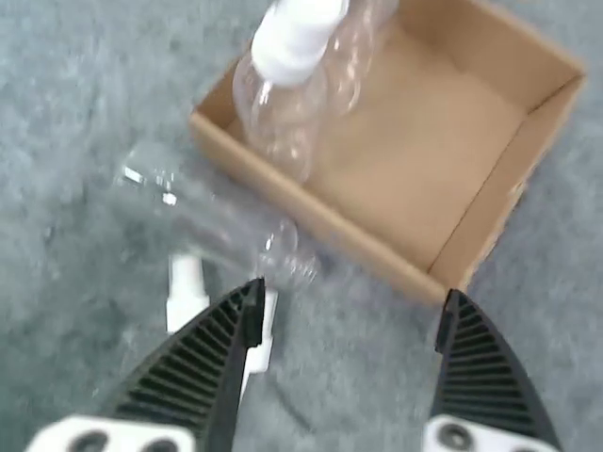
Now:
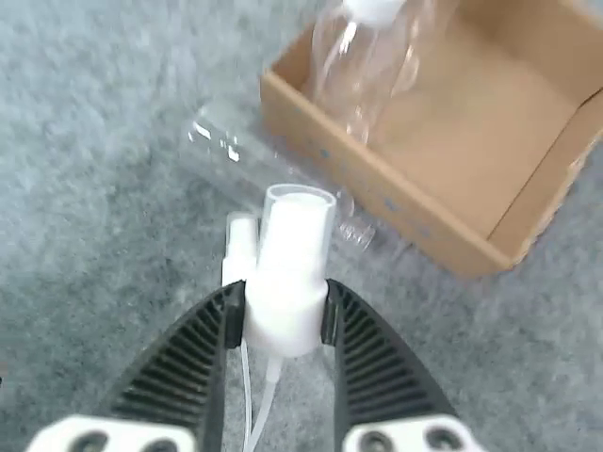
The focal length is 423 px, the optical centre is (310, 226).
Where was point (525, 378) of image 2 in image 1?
hidden
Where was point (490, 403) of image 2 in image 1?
hidden
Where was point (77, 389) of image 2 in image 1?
[27, 434]
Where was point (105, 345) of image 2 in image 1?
[51, 391]
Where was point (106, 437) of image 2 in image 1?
on the gripper
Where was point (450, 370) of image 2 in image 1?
[403, 386]
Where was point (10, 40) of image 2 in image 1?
out of view
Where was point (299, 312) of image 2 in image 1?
hidden
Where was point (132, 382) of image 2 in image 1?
on the gripper
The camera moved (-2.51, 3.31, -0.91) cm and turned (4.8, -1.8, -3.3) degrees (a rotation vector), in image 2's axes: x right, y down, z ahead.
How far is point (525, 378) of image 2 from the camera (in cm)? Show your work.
In image 1: hidden, so can't triangulate
Estimated depth ~ 24.5 cm
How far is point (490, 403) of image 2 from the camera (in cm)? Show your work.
In image 1: hidden, so can't triangulate
Estimated depth ~ 23.9 cm
